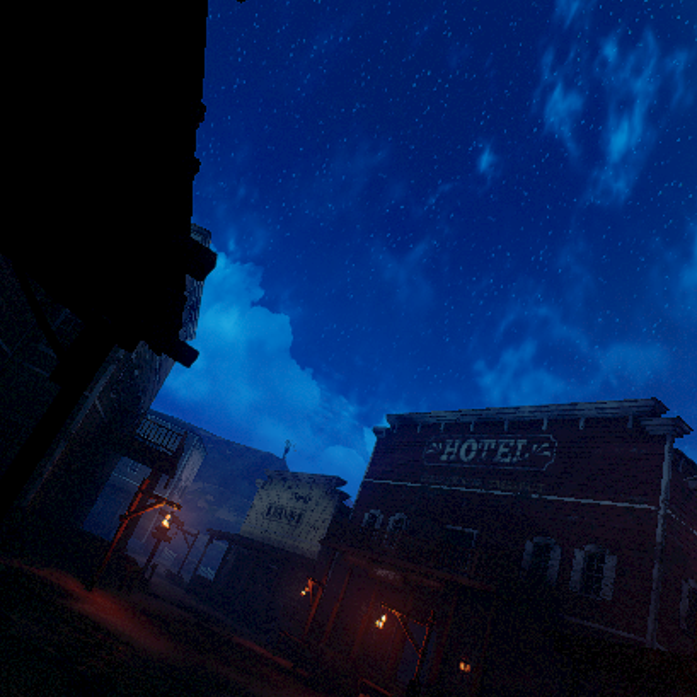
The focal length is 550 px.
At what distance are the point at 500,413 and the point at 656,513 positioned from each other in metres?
8.08

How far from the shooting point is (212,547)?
215 ft

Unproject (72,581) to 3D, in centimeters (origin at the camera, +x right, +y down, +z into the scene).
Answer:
(-822, 687, 1620)

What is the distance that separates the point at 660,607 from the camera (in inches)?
704

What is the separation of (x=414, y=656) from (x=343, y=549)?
11804 mm

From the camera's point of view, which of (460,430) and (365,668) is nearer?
(365,668)

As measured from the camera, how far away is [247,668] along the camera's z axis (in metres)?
16.0

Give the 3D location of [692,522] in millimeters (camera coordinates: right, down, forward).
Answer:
(11557, 5800, 19884)

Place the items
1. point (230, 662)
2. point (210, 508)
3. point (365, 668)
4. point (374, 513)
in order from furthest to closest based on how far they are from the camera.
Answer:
point (210, 508)
point (374, 513)
point (365, 668)
point (230, 662)

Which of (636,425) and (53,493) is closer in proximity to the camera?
(53,493)

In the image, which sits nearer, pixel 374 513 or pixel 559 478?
pixel 559 478

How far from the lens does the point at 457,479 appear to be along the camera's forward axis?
26.4m

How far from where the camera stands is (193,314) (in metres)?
29.1

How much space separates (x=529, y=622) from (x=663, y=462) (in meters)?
7.24

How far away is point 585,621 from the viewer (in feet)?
62.4

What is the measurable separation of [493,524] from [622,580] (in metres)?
5.59

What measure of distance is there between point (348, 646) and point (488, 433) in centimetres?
1107

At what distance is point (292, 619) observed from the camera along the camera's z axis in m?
25.8

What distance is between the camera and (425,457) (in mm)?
28835

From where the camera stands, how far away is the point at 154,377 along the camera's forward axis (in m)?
28.0

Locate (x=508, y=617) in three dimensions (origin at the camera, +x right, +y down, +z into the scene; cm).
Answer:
(568, 965, 2102)

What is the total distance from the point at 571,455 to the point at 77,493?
821 inches

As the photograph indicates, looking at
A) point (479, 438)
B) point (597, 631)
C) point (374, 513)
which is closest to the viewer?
point (597, 631)
